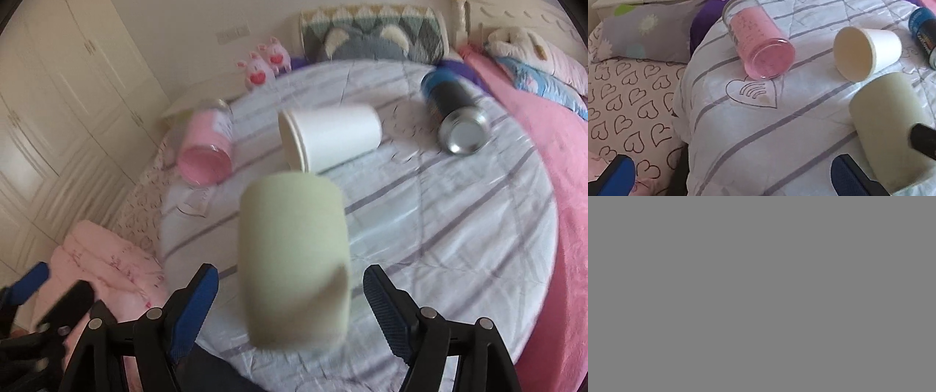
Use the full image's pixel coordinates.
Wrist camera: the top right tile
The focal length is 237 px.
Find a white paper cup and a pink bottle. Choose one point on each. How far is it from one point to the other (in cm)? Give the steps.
White paper cup: pixel (865, 56), depth ≈ 25.4 cm
Pink bottle: pixel (759, 40), depth ≈ 27.2 cm
Gap across the image ≈ 13.2 cm
Depth gap = 27.2 − 25.4 = 1.8 cm
Total distance = √(gap across the image² + depth gap²) = √(13.2² + 1.8²) = 13.3 cm
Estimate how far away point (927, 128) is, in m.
0.119
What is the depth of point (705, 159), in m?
0.275
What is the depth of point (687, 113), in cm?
36.8
